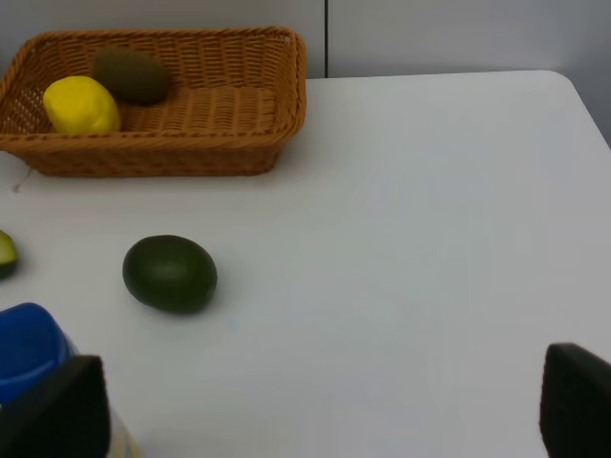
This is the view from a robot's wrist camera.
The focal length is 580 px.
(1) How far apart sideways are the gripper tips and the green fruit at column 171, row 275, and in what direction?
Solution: 9.4 centimeters to the left, more or less.
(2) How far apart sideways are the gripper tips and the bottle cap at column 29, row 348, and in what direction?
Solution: 11.7 centimeters to the left, more or less.
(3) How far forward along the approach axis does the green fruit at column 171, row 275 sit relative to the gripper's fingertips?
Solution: The green fruit at column 171, row 275: 28.4 centimeters.
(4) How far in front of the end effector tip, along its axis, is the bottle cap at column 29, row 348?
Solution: 11.4 centimeters forward.
